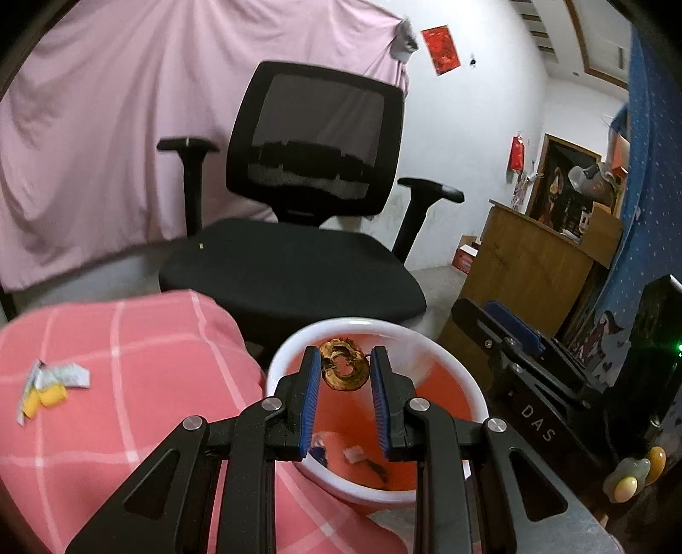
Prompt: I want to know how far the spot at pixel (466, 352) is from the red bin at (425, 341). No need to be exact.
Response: I'd say 606 millimeters.

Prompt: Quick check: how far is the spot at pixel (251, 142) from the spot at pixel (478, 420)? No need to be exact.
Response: 777 millimeters

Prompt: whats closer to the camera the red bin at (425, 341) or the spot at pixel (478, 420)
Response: Looks like the spot at pixel (478, 420).

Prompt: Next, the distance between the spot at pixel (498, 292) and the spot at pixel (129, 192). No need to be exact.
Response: They're about 1300 millimeters apart.

